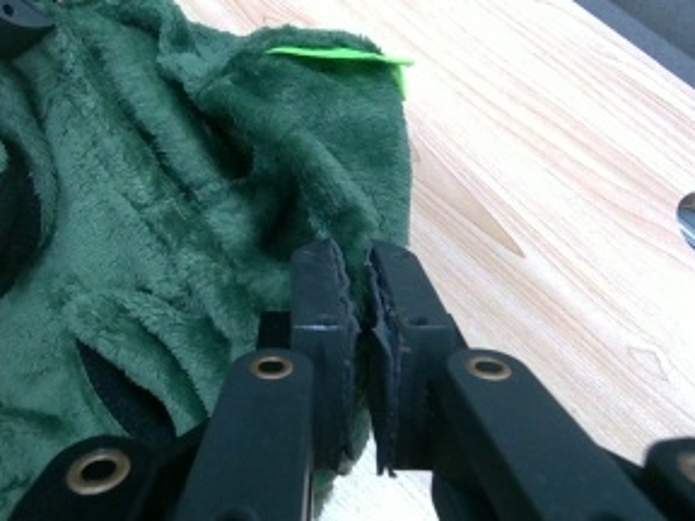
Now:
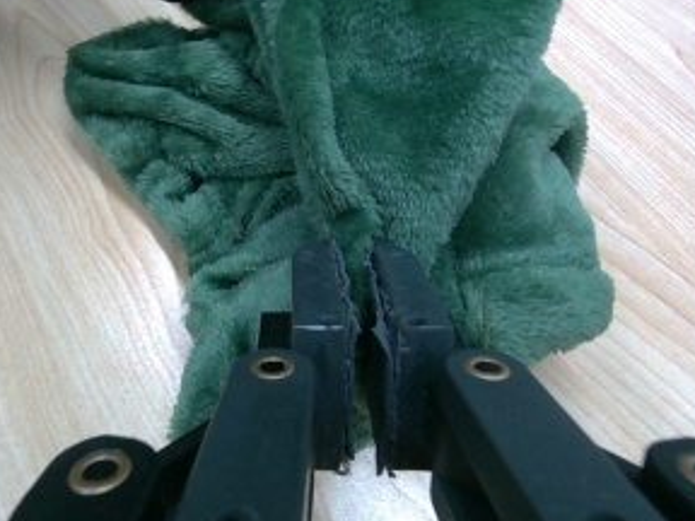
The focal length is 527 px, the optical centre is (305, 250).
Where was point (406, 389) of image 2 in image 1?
on the gripper
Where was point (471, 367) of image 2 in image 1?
on the gripper
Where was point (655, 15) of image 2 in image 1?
hidden
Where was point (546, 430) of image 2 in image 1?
on the gripper
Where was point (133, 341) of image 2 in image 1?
out of view
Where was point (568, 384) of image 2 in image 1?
out of view
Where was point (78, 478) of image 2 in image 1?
on the gripper
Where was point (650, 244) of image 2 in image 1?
hidden
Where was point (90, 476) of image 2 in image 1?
on the gripper
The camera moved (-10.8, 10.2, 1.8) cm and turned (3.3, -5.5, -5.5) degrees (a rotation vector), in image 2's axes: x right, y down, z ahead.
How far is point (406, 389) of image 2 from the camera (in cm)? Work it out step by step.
Same point in image 1: it moves with the camera, so can't triangulate
Depth ≈ 7.6 cm
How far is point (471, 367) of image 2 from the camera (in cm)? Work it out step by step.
Same point in image 1: it moves with the camera, so can't triangulate
Depth ≈ 6.9 cm
